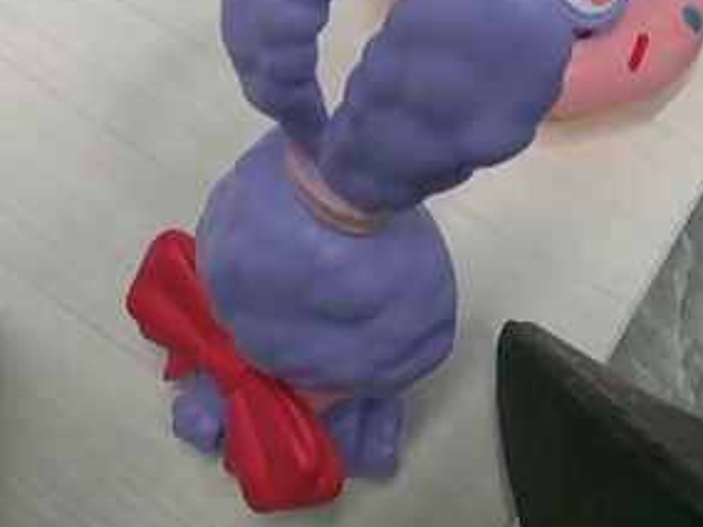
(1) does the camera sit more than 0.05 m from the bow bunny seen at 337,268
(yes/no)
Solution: Yes
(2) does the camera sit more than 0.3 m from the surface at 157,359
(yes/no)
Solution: No
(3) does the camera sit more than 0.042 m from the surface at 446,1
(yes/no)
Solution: Yes
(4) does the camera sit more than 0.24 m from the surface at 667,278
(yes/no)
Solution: Yes
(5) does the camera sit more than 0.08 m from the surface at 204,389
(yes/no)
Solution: Yes
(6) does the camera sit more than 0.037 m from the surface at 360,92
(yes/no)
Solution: Yes
